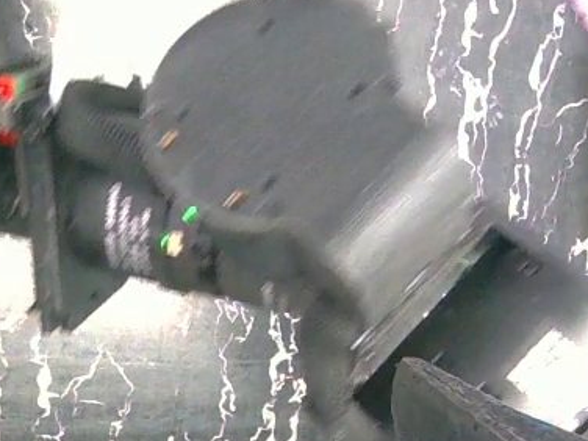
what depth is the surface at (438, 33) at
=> 503 millimetres.
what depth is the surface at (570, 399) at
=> 184 millimetres.
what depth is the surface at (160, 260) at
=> 223 millimetres.
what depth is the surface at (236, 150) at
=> 142 millimetres.
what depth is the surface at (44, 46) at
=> 387 millimetres.
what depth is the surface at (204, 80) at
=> 149 millimetres.
